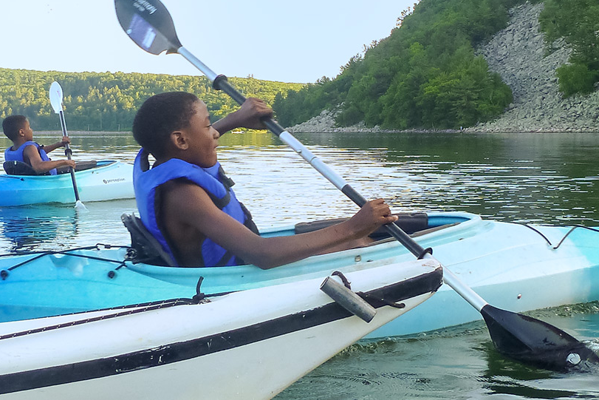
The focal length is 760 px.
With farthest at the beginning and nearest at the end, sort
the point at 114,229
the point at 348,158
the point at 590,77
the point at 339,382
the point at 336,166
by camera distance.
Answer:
1. the point at 590,77
2. the point at 348,158
3. the point at 336,166
4. the point at 114,229
5. the point at 339,382

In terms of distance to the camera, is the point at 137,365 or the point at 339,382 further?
the point at 339,382

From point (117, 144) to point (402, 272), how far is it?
5114 centimetres

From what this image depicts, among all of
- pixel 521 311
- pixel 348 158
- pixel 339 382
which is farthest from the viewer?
pixel 348 158

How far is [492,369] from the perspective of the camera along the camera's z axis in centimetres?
412

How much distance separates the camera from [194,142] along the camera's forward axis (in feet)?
12.3

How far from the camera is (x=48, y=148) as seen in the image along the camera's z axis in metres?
13.1

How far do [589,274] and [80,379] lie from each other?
3.85 meters

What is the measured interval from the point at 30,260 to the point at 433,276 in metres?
2.75

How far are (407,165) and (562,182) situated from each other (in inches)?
311

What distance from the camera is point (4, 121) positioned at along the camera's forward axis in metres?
11.7

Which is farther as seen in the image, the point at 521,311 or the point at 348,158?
the point at 348,158

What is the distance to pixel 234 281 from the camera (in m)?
3.98

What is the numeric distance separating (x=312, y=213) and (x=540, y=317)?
679 centimetres

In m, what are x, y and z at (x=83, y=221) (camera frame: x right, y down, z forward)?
(-3.07, 0.31, 10.86)

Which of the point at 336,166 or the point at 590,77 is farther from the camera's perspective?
the point at 590,77

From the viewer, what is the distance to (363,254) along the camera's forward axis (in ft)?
14.3

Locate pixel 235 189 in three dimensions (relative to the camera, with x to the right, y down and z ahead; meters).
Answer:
(-1.34, -0.21, 15.93)

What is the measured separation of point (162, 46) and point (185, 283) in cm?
217

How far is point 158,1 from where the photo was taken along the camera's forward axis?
5.73 m

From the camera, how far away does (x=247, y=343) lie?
97.4 inches

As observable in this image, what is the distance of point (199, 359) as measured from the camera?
2431mm

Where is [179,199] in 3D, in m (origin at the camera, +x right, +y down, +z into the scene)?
(-0.57, 0.00, 3.65)
